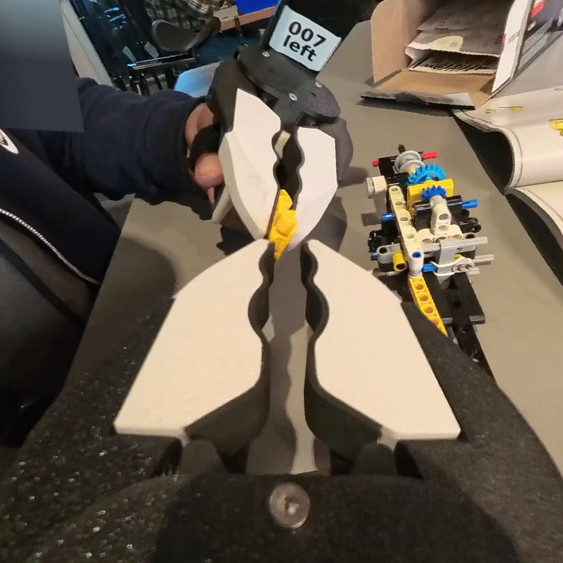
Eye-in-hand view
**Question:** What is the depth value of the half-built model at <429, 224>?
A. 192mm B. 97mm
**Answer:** A. 192mm

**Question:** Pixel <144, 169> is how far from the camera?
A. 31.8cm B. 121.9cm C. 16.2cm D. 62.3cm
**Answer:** A. 31.8cm

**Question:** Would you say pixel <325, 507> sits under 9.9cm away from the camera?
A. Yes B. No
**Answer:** A. Yes

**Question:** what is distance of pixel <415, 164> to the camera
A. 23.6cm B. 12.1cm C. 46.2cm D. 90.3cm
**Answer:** A. 23.6cm

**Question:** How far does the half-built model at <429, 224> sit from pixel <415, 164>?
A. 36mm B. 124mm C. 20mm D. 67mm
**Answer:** D. 67mm

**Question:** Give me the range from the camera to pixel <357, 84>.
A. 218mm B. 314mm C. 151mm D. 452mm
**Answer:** D. 452mm

